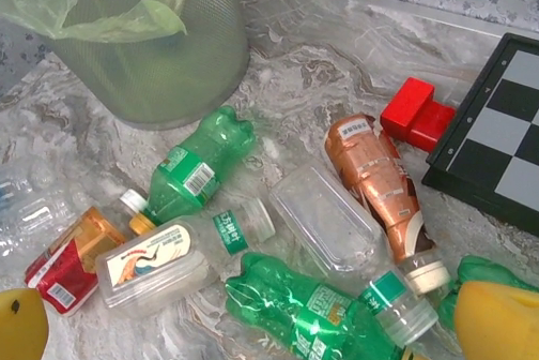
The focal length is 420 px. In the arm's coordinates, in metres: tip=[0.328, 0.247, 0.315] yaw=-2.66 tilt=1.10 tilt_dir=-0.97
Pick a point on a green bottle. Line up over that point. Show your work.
Green bottle: at (326, 328)
Spot straight below the gripper: below the image
Gap right in the image ~ 0.002 m
Gap up in the image ~ 0.049 m
Image right, in the arm's axes = (cos(yaw), sin(yaw)) = (cos(-2.66), sin(-2.66)) = (-0.886, -0.463)
Image up, in the arm's axes = (-sin(yaw), cos(yaw)) = (0.463, -0.886)
Move = gap right * image right + gap up * image up = 0.002 * (-0.886, -0.463) + 0.049 * (0.463, -0.886) = (0.021, -0.044) m
New position = tip + move = (0.328, 0.247) + (0.021, -0.044) = (0.349, 0.203) m
Distance to move = sqrt(0.021**2 + (-0.044)**2) = 0.049 m
Lined up to begin with (within 0.02 m)? 0.049 >= 0.02, so no
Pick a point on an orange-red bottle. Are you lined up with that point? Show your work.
Orange-red bottle: at (365, 158)
Spot straight below the gripper: below the image
Gap right in the image ~ 0.052 m
Gap up in the image ~ 0.186 m
Image right, in the arm's axes = (cos(yaw), sin(yaw)) = (cos(-2.66), sin(-2.66)) = (-0.886, -0.463)
Image up, in the arm's axes = (-sin(yaw), cos(yaw)) = (0.463, -0.886)
Move = gap right * image right + gap up * image up = 0.052 * (-0.886, -0.463) + 0.186 * (0.463, -0.886) = (0.040, -0.189) m
New position = tip + move = (0.328, 0.247) + (0.040, -0.189) = (0.368, 0.058) m
Distance to move = sqrt(0.040**2 + (-0.189)**2) = 0.193 m
Lined up (within 0.02 m)? 0.193 >= 0.02, so no
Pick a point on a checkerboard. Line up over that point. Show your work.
Checkerboard: at (509, 156)
Spot straight below the gripper: below the image
Gap right in the image ~ 0.174 m
Gap up in the image ~ 0.180 m
Image right, in the arm's axes = (cos(yaw), sin(yaw)) = (cos(-2.66), sin(-2.66)) = (-0.886, -0.463)
Image up, in the arm's axes = (-sin(yaw), cos(yaw)) = (0.463, -0.886)
Move = gap right * image right + gap up * image up = 0.174 * (-0.886, -0.463) + 0.180 * (0.463, -0.886) = (-0.071, -0.240) m
New position = tip + move = (0.328, 0.247) + (-0.071, -0.240) = (0.257, 0.007) m
Distance to move = sqrt((-0.071)**2 + (-0.240)**2) = 0.250 m
Lined up to begin with (within 0.02 m)? 0.250 >= 0.02, so no
